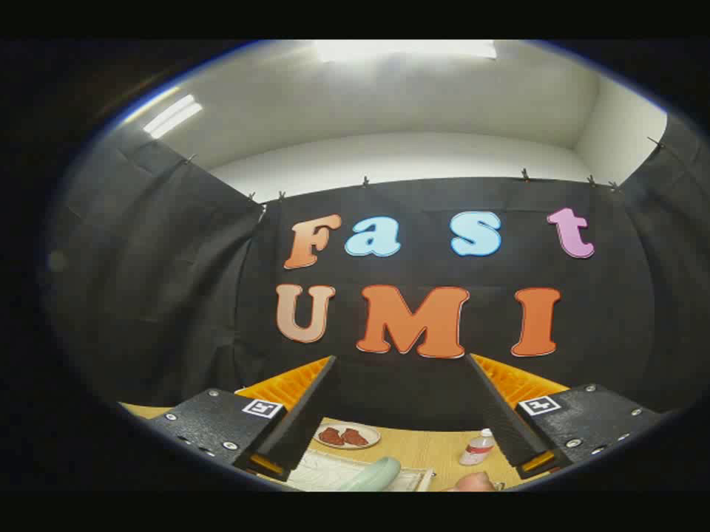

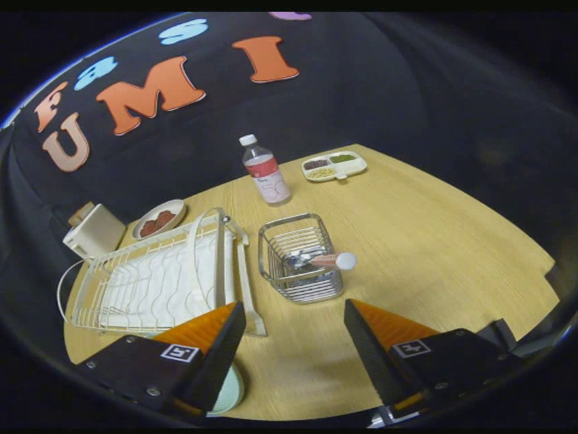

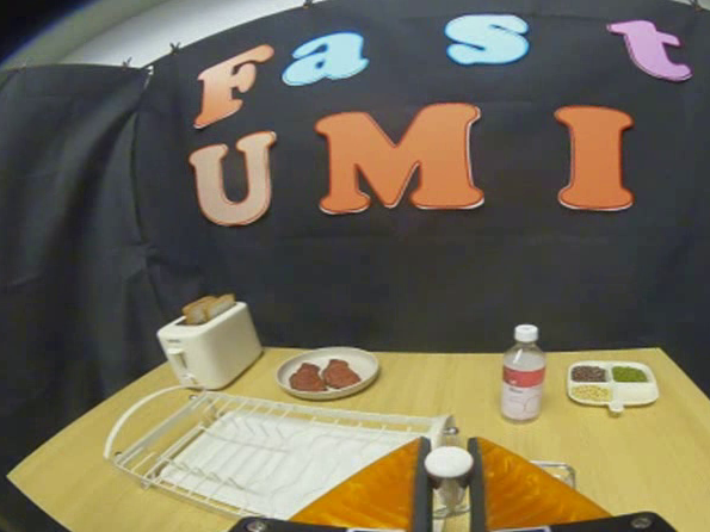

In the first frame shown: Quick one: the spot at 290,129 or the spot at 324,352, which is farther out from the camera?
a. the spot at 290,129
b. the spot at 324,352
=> a.
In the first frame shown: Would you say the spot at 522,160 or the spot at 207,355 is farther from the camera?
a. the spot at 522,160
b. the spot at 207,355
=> a.
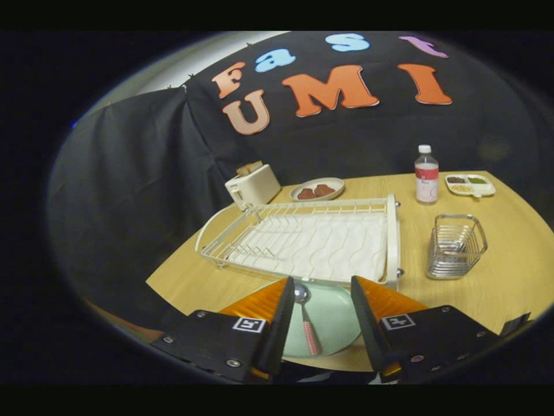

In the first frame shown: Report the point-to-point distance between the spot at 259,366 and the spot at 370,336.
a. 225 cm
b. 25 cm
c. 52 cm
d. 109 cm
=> c.
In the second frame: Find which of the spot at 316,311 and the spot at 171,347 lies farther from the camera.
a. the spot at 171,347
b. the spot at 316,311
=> b.
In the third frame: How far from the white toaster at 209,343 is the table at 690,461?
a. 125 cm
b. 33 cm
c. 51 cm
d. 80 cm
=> d.
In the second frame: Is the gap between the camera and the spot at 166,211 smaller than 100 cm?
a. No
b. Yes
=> b.
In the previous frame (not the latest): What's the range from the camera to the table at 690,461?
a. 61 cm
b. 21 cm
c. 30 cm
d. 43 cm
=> c.
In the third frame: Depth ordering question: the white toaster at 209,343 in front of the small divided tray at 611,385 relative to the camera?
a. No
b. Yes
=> a.
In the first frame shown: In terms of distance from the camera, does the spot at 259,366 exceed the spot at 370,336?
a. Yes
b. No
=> a.
